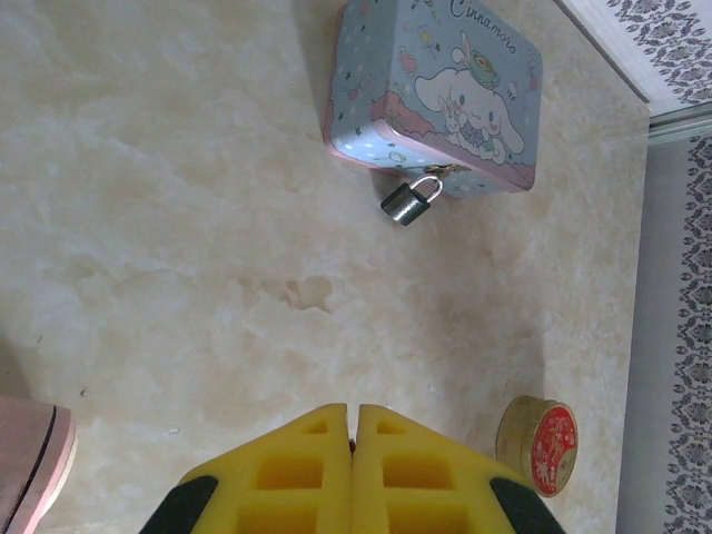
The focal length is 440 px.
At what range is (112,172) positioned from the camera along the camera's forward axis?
0.249m

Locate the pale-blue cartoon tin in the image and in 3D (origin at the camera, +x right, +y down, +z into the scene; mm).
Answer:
(439, 94), at (64, -123, 304)

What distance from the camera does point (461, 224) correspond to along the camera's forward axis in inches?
16.95

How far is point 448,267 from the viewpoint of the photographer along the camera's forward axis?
420 millimetres

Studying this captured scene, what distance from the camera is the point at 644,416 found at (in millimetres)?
698

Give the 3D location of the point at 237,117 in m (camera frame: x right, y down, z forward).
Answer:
(-0.075, -0.103, 0.294)

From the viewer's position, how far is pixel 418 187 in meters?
0.365

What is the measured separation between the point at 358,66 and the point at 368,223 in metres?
0.118

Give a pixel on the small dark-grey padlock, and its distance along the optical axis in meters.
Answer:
(406, 200), 0.355 meters

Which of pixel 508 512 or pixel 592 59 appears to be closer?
pixel 508 512

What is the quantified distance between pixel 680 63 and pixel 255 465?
0.823 meters

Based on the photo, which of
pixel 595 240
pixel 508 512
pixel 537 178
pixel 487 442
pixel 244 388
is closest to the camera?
pixel 508 512

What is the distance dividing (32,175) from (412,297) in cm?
28.5

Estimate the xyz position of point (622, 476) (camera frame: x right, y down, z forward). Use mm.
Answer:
(444, 334, 702)

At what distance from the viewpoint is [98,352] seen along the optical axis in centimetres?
24.4

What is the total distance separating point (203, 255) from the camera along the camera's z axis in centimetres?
27.9

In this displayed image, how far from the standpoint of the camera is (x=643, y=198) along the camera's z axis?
775 millimetres

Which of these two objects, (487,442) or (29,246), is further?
(487,442)

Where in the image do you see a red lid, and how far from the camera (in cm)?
[539, 443], 44.0 cm

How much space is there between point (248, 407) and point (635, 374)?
696 millimetres
